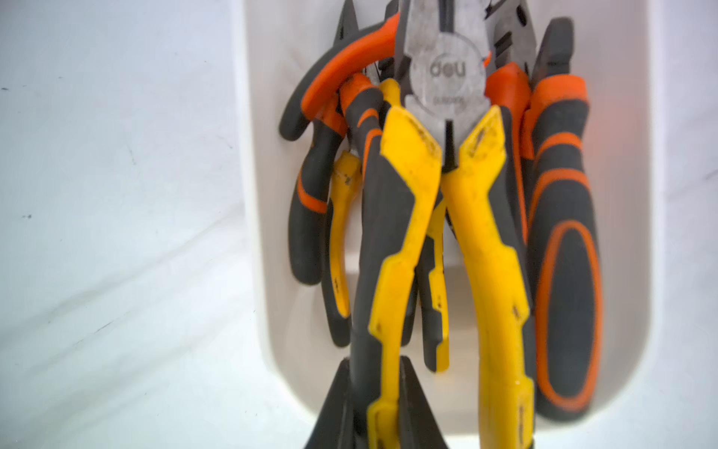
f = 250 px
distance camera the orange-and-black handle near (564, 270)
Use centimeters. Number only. 8.4
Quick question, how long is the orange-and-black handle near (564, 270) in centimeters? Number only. 14.0
